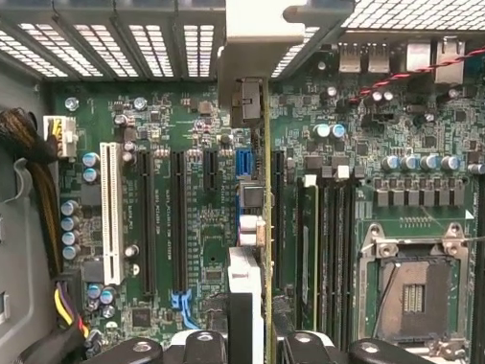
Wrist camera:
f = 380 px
> Give your best guess for how wide the open processor socket is.
Approx. 77 mm
> what is distance of the gpu to the camera
Approx. 125 mm
> Give the 3D distance separating the open processor socket seen at (412,292) and the gpu seen at (246,288).
Approx. 177 mm
> What's the z-distance of the motherboard from the camera?
Approx. 235 mm
